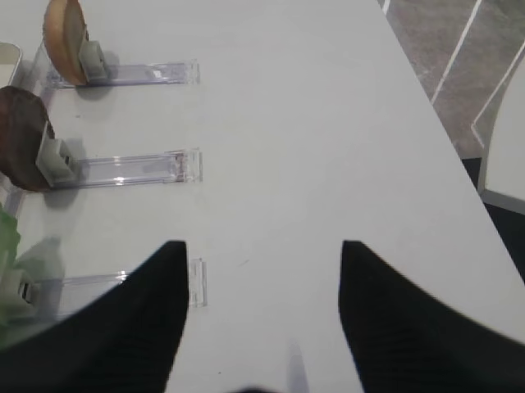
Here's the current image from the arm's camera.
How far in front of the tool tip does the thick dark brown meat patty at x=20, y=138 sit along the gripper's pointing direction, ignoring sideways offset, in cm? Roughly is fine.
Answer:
~22 cm
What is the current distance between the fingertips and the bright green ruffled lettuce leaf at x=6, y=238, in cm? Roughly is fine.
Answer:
~26 cm
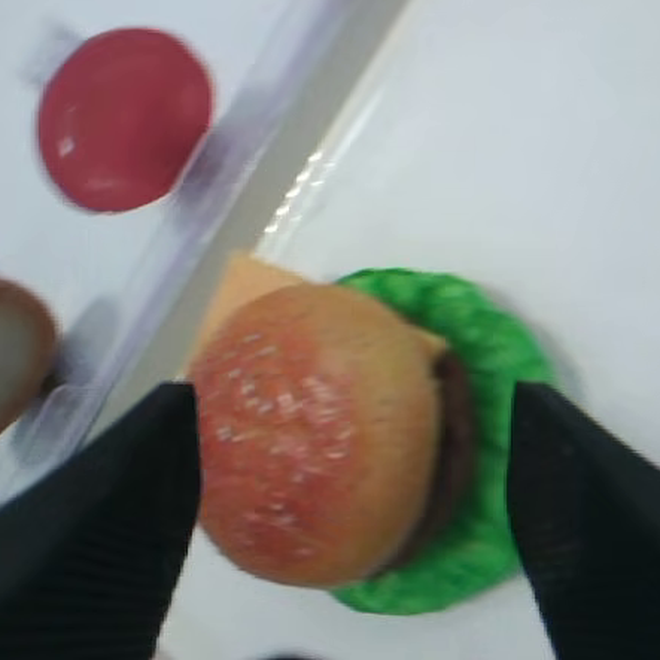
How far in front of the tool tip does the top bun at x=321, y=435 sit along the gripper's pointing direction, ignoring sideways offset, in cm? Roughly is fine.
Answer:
~6 cm
